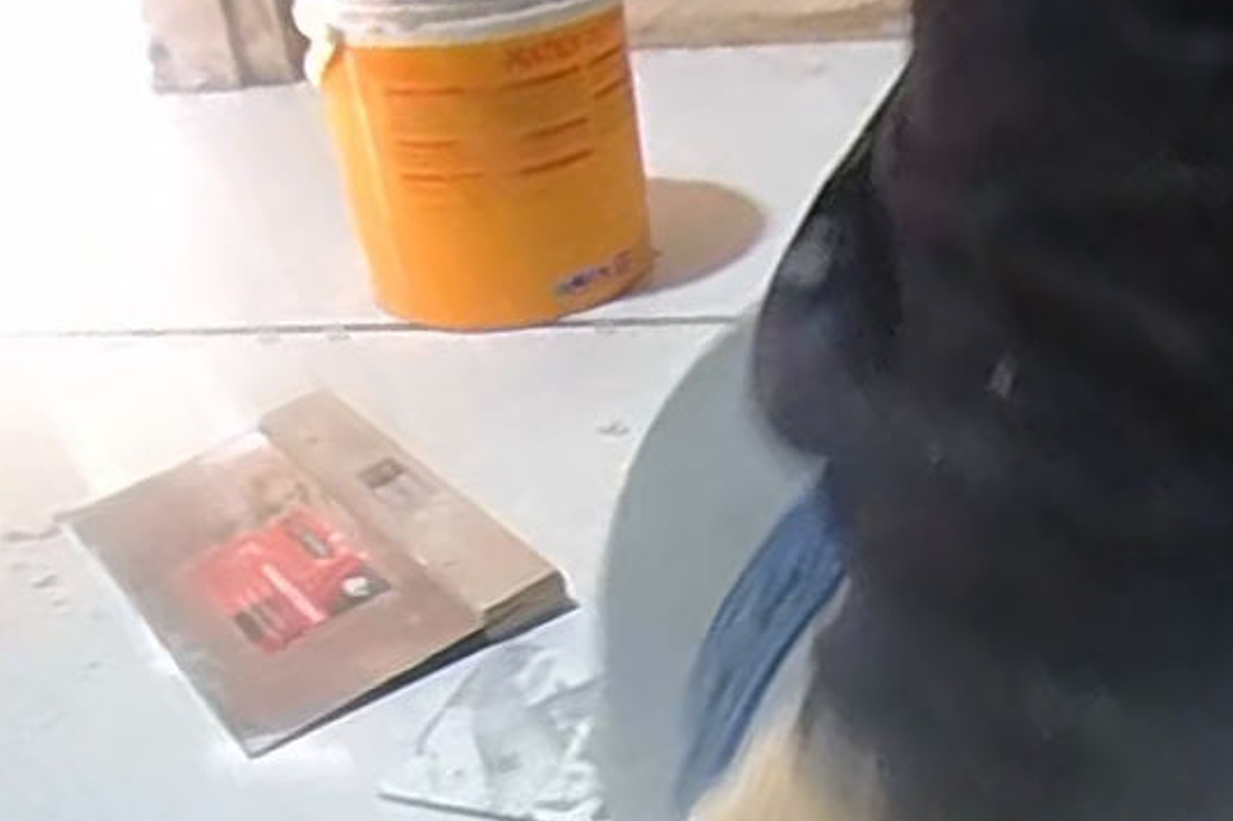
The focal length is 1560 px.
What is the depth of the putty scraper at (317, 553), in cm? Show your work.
Endpoints: (65, 517), (569, 604)
Physical size: about 19.3 cm
Size in the image = sqrt((569 - 65)^2 + (604 - 517)^2) = 511 px
Distance = focal length * physical size / size in the image = 1560 * 19.3 / 511 = 58.9 cm
